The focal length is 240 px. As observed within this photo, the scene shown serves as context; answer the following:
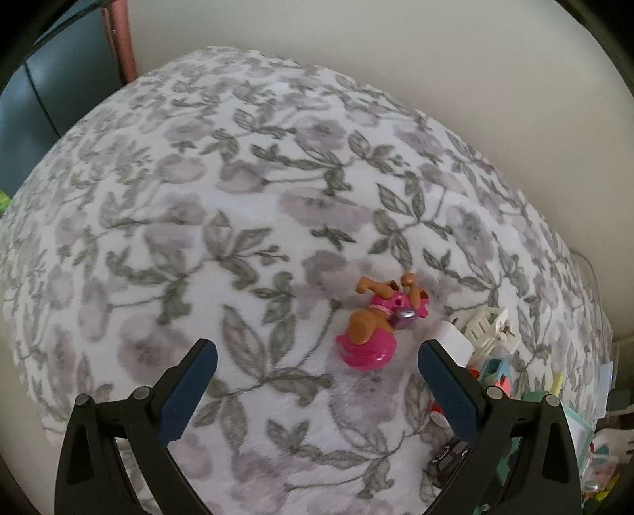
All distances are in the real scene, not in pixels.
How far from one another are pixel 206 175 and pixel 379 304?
0.665 feet

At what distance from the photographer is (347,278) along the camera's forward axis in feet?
0.631

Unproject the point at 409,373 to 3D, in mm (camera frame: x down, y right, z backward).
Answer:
(80, 74, -170)

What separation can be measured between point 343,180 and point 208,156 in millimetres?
148

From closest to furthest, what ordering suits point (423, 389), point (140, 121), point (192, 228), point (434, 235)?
1. point (423, 389)
2. point (192, 228)
3. point (434, 235)
4. point (140, 121)

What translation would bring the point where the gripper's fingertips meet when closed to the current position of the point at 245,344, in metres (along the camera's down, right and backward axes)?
(0.017, -0.050, -0.034)

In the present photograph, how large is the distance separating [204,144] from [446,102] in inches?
14.77

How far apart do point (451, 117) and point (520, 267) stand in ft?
0.885

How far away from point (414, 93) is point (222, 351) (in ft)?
1.509

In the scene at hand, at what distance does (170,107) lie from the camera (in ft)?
0.853

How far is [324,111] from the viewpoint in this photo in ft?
0.902

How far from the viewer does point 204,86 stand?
0.941 ft

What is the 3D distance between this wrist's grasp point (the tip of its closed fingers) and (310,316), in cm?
4.8

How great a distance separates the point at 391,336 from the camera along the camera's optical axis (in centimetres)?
14.8

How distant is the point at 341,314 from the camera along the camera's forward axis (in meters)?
0.182

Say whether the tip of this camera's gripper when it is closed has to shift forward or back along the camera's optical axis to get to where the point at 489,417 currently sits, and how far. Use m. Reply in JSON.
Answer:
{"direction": "back", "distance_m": 0.080}

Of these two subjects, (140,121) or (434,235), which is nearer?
(434,235)

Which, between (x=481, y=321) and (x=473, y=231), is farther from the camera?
(x=473, y=231)

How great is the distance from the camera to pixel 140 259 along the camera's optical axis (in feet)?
0.576

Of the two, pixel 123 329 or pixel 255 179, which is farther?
pixel 255 179

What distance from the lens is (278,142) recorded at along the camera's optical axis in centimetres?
24.1

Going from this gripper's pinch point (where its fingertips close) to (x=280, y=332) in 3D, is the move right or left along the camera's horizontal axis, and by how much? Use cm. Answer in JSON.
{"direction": "left", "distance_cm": 2.5}

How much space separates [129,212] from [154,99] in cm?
26.7

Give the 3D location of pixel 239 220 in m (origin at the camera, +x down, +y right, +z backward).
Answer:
(-0.043, -0.064, -0.196)

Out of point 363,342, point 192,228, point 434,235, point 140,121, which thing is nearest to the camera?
point 363,342

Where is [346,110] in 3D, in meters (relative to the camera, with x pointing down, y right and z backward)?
(-0.223, 0.043, -0.281)

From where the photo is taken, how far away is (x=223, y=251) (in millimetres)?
187
